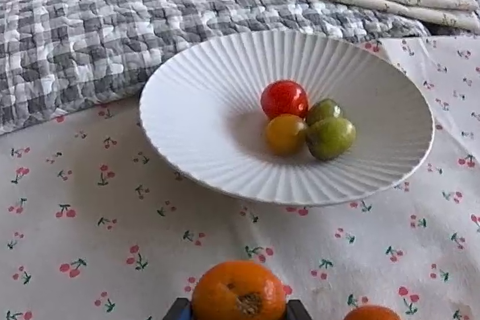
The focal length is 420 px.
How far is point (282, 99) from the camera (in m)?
0.304
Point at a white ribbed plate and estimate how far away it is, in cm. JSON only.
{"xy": [202, 118], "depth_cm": 31.1}
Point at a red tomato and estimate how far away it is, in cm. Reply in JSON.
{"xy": [284, 97], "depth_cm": 30.5}
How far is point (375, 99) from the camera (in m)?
0.322
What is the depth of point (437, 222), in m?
0.266
